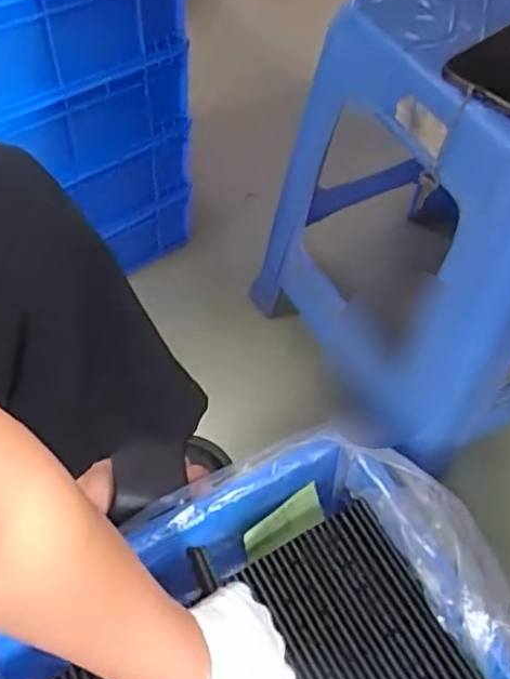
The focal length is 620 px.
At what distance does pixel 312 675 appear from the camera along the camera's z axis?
0.555 m

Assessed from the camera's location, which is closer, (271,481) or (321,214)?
(271,481)

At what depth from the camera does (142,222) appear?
2.579 feet

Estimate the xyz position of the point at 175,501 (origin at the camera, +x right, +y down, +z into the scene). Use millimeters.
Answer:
(-74, 151, 591)

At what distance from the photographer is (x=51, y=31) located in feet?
1.820

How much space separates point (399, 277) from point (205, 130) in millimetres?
546

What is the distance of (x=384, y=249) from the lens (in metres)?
0.968

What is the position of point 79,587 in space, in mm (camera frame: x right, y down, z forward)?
(-84, 118, 306)

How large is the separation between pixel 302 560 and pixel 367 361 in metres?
0.219

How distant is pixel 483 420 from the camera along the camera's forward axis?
2.077 ft

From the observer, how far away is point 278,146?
1224 mm

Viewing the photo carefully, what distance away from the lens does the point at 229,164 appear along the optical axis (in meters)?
1.269

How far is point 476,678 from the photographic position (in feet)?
1.796

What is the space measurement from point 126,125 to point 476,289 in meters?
0.410

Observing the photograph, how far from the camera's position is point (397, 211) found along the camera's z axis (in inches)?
35.68

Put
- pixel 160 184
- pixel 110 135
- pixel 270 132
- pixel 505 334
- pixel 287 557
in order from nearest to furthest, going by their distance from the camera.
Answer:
pixel 505 334 → pixel 287 557 → pixel 110 135 → pixel 160 184 → pixel 270 132

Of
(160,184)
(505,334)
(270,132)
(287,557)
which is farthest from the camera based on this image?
(270,132)

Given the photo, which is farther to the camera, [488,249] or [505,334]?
[505,334]

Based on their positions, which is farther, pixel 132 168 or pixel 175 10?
pixel 132 168

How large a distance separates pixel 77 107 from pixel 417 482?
0.503 metres

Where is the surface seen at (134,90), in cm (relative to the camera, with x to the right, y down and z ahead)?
(-12.7, -26.5, 64.7)

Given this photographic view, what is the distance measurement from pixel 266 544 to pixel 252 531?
0.038m

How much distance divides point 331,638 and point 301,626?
0.095 feet
